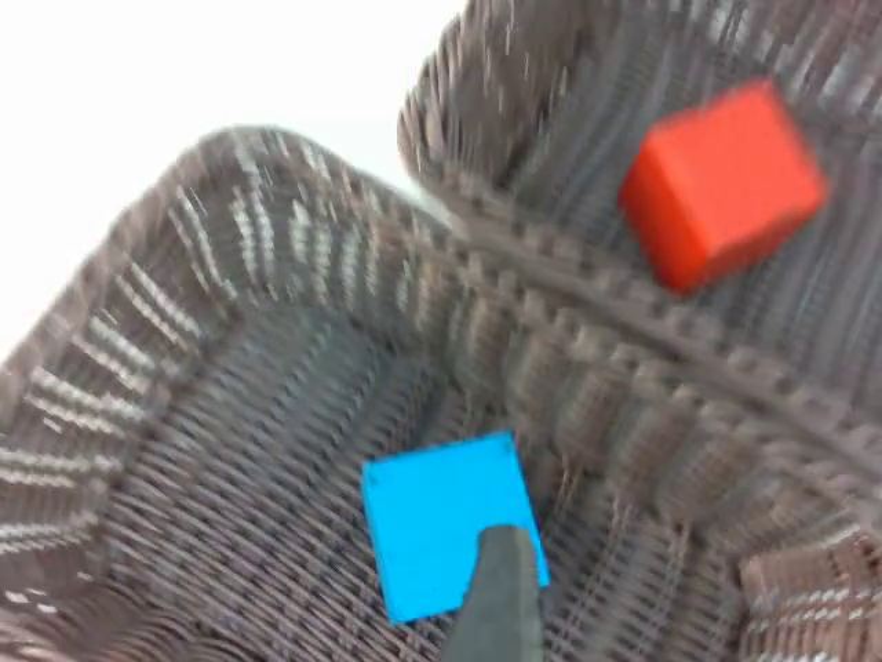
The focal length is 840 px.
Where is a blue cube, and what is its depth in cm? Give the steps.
Position in the image: (433, 499)
Edge pixels: (373, 545), (530, 506)
Size in the image = sqrt((530 - 373)^2 + (545 - 506)^2) = 162 px
Actual size ≈ 5.1 cm
Depth = focal length * actual size / size in the image = 840 * 5.1 / 162 = 26.4 cm
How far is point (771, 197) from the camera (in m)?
0.30
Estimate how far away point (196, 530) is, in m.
0.31
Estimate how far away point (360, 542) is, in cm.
31.1
